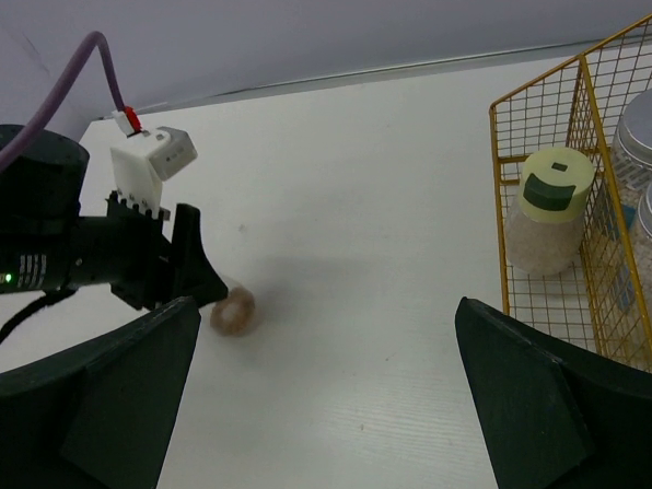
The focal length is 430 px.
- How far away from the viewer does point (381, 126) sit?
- The distance from the camera to point (381, 126) is 58.9 cm.
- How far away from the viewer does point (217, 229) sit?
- The distance from the camera to point (217, 229) is 59.9 cm.
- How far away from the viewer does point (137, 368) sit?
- The distance from the camera to point (137, 368) is 10.4 cm.
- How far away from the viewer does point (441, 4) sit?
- The distance from the camera to point (441, 4) is 56.2 cm.
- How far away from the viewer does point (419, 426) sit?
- The distance from the camera to point (419, 426) is 38.3 cm.
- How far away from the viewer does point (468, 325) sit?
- The distance from the camera to point (468, 325) is 13.4 cm.
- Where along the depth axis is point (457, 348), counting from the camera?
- As far as I can tell, point (457, 348) is 40.5 cm from the camera.
